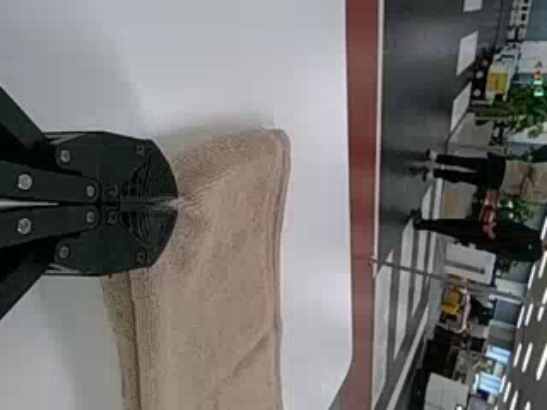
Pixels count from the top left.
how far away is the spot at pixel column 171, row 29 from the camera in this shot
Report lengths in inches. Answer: 9.7
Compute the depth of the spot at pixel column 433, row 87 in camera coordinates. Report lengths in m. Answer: 4.576
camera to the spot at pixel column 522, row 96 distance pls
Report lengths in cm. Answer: 768.5
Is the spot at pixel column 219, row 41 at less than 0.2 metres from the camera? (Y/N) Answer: N
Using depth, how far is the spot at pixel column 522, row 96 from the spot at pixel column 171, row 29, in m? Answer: 9.551
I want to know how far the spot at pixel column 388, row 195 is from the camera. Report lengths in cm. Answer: 376.4
